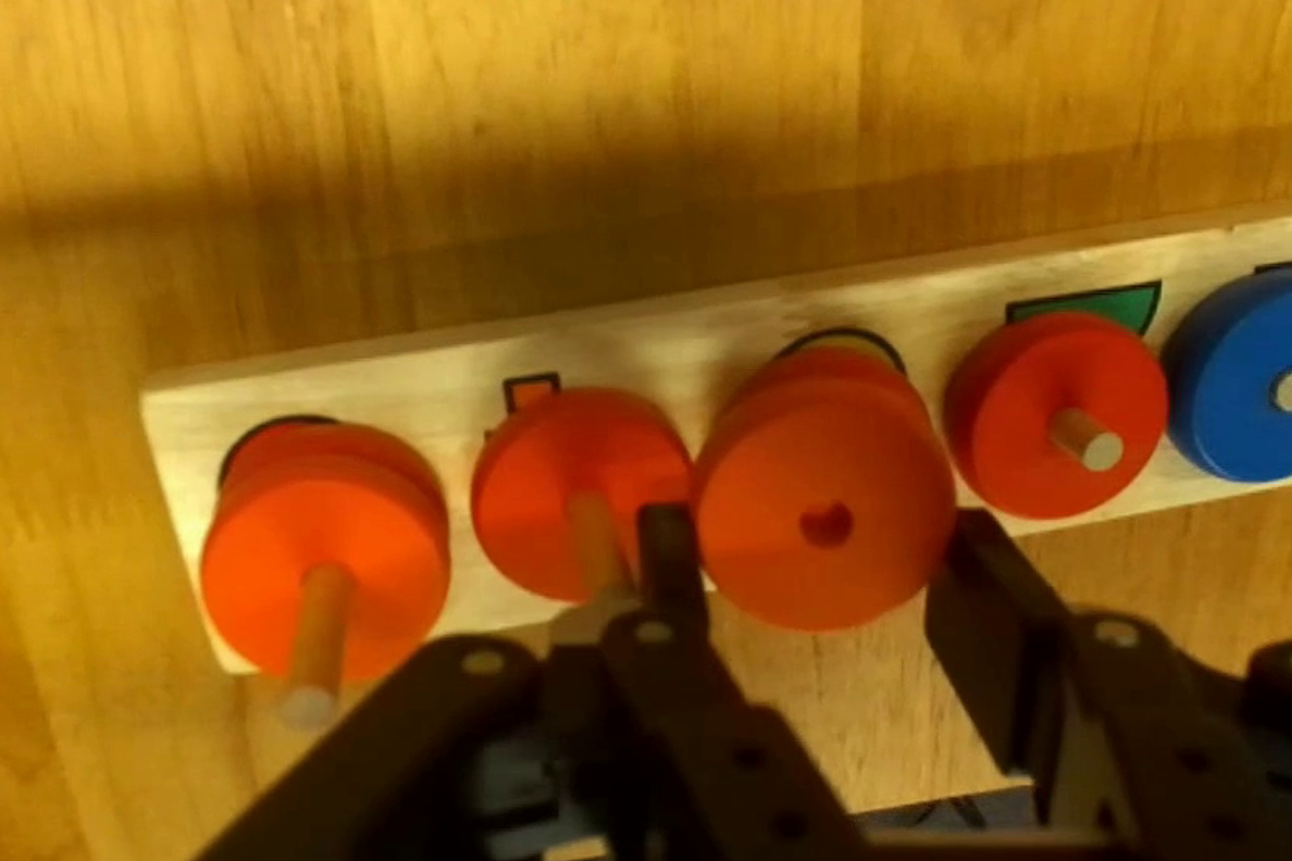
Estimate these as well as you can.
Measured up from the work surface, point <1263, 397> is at 1 in.
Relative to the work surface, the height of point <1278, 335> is 1 in.
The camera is 7 in above the work surface.
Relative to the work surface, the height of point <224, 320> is 0 in.
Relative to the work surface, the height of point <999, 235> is 0 in.
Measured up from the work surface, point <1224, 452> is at 1 in.
